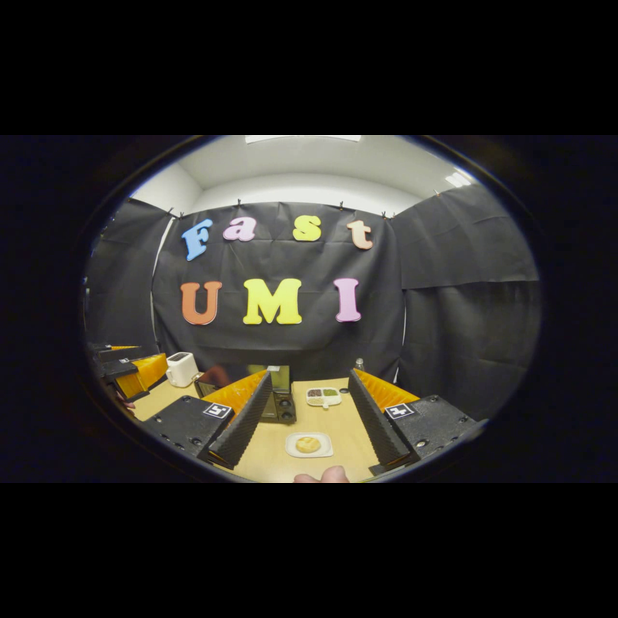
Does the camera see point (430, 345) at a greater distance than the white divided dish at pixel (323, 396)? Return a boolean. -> True
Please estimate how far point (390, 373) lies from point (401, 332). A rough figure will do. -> 0.36 m.
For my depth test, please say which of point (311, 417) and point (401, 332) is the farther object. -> Point (401, 332).
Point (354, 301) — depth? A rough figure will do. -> 0.95 m.
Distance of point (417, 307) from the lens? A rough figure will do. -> 0.85 m.
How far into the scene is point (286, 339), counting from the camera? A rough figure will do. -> 0.89 m.
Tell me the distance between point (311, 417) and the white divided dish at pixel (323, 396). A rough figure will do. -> 0.15 m.
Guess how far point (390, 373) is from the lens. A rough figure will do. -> 0.97 m.
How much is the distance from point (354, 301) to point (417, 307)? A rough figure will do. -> 0.45 m.
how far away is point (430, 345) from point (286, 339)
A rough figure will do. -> 0.90 m.
